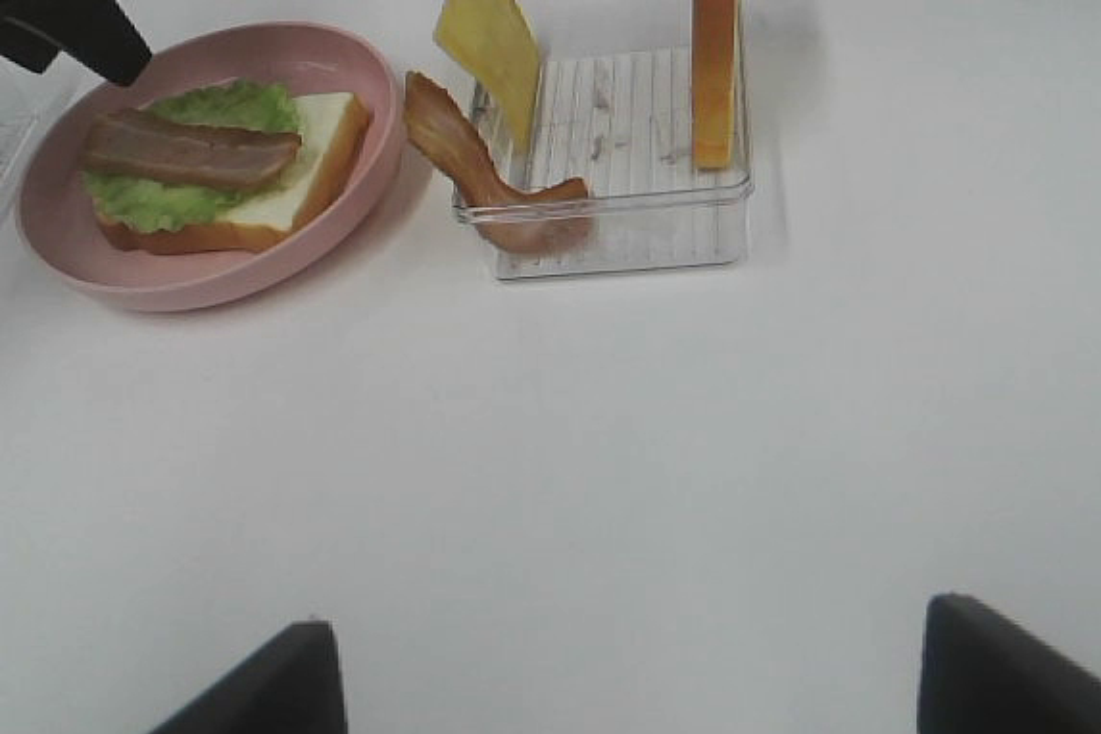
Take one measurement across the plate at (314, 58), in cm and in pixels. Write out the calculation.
Real size: about 20.0 cm
Edges: (38, 257), (394, 79)
Apparent size = sqrt((394 - 38)^2 + (257 - 79)^2) = 398 px
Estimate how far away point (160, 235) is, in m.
0.479
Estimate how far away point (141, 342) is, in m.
0.470
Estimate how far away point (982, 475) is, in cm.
36.8
